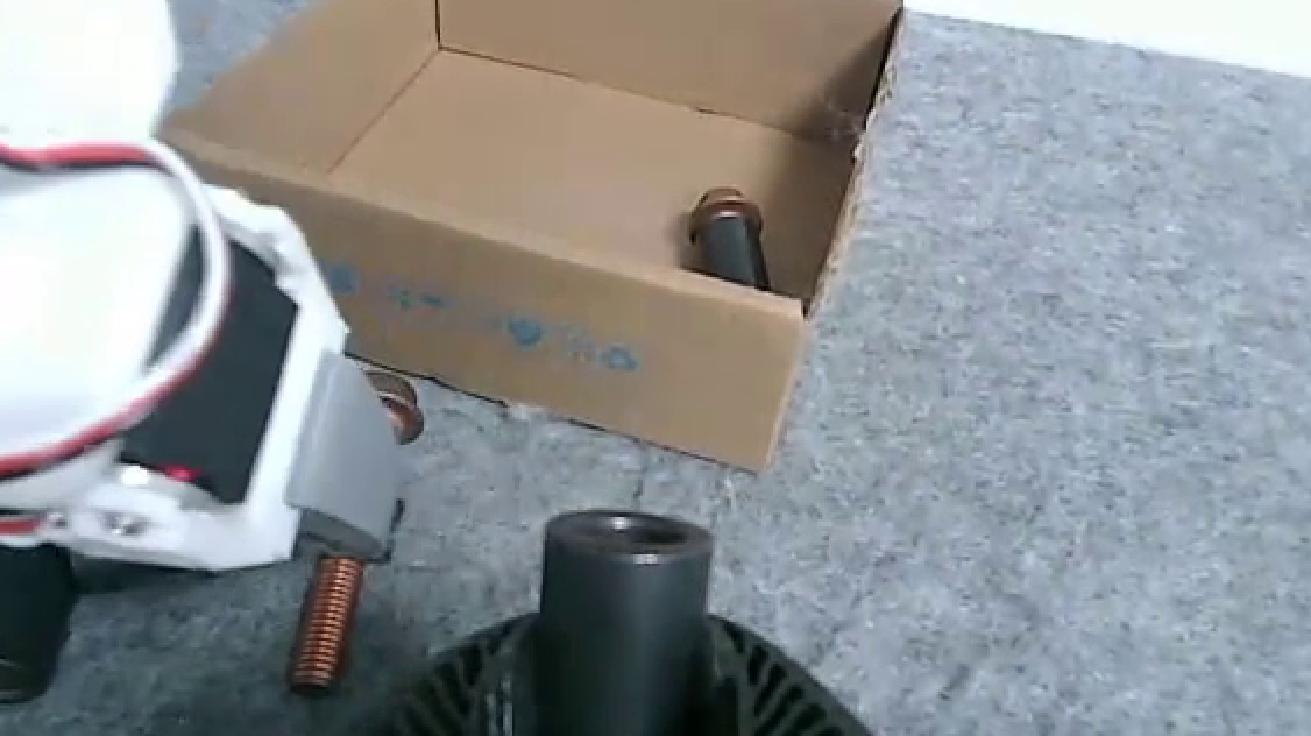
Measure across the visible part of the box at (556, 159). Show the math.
Real size ≈ 16.8 cm
Opposite edges: (233, 69), (838, 238)
Size in pixels = √((838 - 233)² + (238 - 69)²) = 628 px
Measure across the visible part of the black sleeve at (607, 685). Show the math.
Real size ≈ 2.2 cm
Opposite edges: (516, 666), (703, 706)
Size in pixels = √((703 - 516)² + (706 - 666)²) = 191 px
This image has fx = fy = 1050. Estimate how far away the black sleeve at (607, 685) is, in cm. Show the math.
Depth = focal length · real size / size in pixels = 1050 · 2.2 / 191 = 12.1 cm
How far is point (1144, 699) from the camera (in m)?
0.219
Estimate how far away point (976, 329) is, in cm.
29.1
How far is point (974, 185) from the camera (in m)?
0.337
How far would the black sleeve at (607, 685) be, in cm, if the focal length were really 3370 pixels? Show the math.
Depth = focal length · real size / size in pixels = 3370 · 2.2 / 191 = 38.8 cm
